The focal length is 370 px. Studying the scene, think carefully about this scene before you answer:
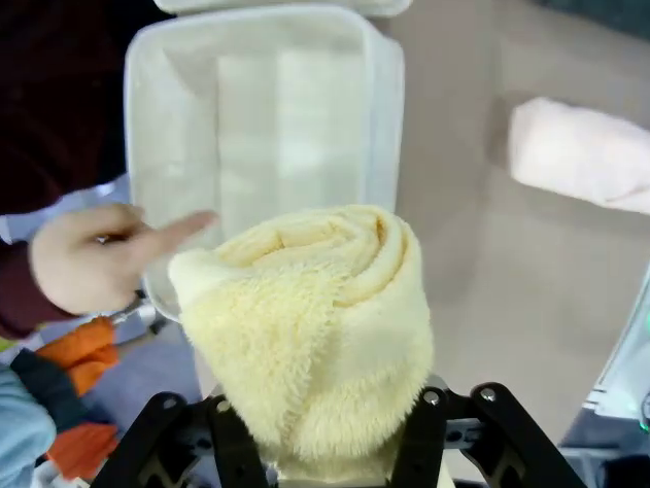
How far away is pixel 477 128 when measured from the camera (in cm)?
33.1

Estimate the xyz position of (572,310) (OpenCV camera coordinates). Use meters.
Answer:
(0.279, 0.074, 0.354)

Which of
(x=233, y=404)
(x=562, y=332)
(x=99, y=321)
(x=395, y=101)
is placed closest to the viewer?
(x=233, y=404)

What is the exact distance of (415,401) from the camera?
97 millimetres

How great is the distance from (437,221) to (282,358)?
316mm

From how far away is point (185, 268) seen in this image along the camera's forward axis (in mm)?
106

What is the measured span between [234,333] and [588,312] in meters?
0.415

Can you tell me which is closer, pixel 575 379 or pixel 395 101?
pixel 395 101

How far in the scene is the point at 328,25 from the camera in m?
0.244

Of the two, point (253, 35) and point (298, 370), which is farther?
point (253, 35)

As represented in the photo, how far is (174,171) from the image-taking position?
36.5cm

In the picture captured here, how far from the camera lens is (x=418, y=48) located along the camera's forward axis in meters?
0.322

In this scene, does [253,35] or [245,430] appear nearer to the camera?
[245,430]

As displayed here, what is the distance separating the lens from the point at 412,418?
3.58 inches

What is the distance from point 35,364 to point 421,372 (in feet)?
5.395

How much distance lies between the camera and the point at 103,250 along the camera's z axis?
0.232m

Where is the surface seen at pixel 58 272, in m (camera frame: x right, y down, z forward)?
(-0.191, 0.019, 0.220)

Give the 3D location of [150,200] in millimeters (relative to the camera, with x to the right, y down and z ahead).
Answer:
(-169, -43, 335)

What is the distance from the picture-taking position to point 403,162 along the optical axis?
366mm

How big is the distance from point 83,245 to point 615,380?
29.51 inches

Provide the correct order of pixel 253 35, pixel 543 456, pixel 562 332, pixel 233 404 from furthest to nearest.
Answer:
pixel 562 332, pixel 253 35, pixel 233 404, pixel 543 456

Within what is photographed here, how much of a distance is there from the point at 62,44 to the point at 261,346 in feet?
1.652

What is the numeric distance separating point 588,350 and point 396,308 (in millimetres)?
412
